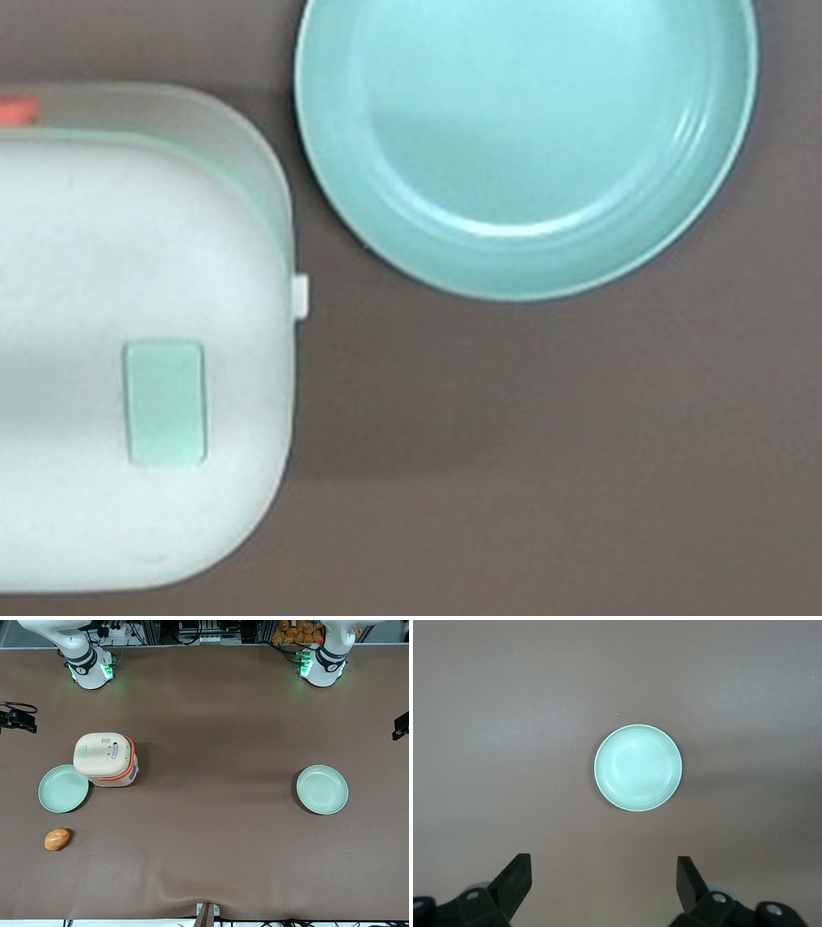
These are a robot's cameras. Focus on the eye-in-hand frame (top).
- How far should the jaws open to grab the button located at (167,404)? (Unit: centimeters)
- Somewhere near 2.6 cm.
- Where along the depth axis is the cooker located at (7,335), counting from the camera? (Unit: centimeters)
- The cooker located at (7,335) sits about 39.1 cm away.
